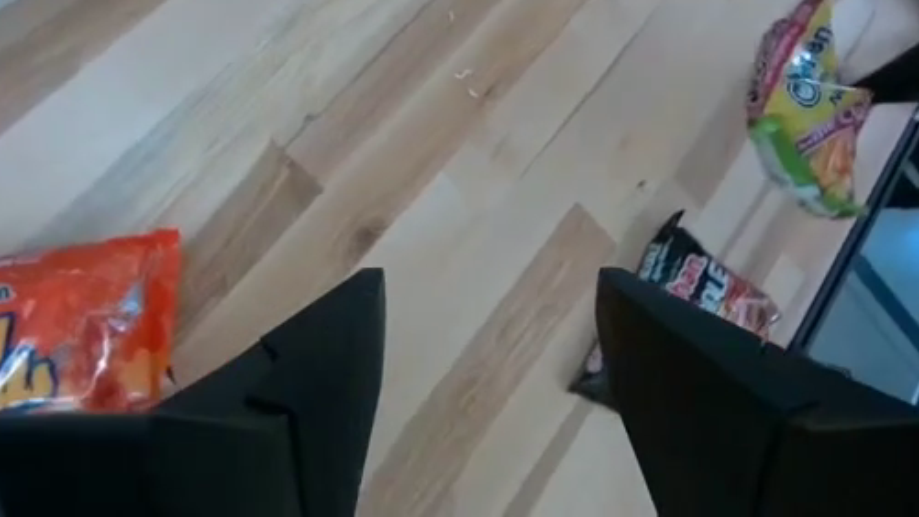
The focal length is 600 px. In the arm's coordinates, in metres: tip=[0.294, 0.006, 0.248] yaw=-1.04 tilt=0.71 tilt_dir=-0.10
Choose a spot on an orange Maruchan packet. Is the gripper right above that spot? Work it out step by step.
Orange Maruchan packet: at (30, 332)
Going straight down, the gripper lands at: (254, 312)
Offset right in the picture ≈ -0.099 m
Offset up in the picture ≈ -0.009 m
Picture right, in the arm's axes = (cos(yaw), sin(yaw)) = (cos(-1.04), sin(-1.04)) = (0.506, -0.862)
Picture up, in the arm's axes = (-sin(yaw), cos(yaw)) = (0.862, 0.506)
Move = offset right × picture right + offset up × picture up = -0.099 × (0.506, -0.862) + (-0.009) × (0.862, 0.506) = (-0.058, 0.081) m
Target = tip + move = (0.294, 0.006) + (-0.058, 0.081) = (0.236, 0.087) m
Length of the move = √((-0.058)² + 0.081²) = 0.100 m
Lined up (within 0.02 m)? 0.100 ≥ 0.02, so no
